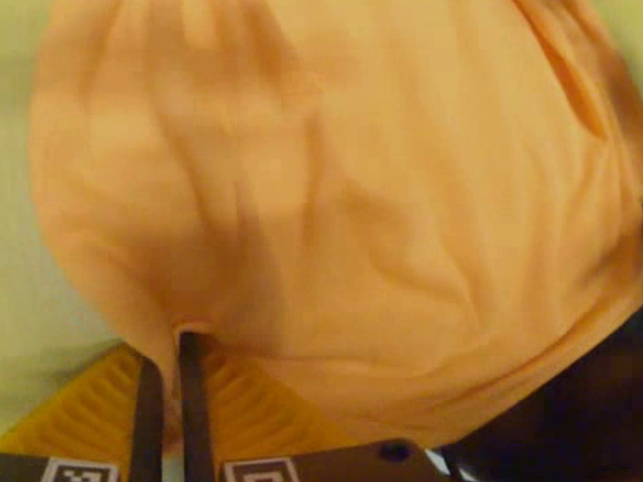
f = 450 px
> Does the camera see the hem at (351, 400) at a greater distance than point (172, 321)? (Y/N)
Y.
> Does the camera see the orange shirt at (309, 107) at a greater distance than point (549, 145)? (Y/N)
N.
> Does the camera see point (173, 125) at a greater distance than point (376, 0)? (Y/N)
N.
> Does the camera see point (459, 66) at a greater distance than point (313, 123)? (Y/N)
Y.
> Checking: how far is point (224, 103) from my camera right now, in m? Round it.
0.14 m.
